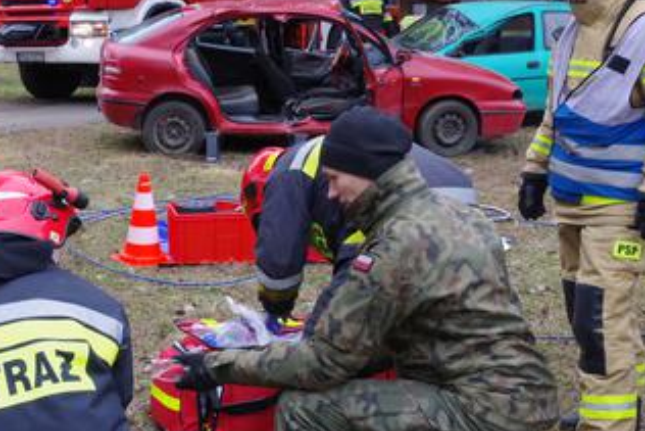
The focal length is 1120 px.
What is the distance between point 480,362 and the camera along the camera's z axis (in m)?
3.32

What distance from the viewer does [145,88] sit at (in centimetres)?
1107

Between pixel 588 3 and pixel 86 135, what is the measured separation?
903 cm

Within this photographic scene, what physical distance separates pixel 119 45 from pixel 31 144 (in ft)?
5.62

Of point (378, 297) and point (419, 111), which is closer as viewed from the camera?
point (378, 297)

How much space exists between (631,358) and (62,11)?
484 inches

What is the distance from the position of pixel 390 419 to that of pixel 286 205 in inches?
47.2

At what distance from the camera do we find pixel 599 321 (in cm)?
454

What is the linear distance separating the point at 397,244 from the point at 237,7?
8209 millimetres

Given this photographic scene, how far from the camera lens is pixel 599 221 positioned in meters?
4.58

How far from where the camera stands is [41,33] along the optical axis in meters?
15.6

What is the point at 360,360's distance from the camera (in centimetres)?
330

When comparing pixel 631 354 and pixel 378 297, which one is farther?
pixel 631 354

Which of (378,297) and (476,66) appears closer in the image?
(378,297)

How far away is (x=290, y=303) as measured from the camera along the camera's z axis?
14.8 feet

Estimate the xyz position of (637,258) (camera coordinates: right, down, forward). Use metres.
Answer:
(1.22, 0.17, 4.54)

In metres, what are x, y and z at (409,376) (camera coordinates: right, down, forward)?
(0.27, 0.50, 3.49)

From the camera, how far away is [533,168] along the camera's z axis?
5.01m

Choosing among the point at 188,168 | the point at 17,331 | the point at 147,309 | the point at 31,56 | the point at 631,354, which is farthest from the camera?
the point at 31,56

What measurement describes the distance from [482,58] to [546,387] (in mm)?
10082

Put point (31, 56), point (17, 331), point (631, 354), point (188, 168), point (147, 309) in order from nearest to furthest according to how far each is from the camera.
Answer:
point (17, 331)
point (631, 354)
point (147, 309)
point (188, 168)
point (31, 56)

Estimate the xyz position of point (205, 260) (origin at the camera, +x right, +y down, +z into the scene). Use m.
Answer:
(-0.77, 0.29, 7.37)

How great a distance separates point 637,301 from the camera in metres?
6.94
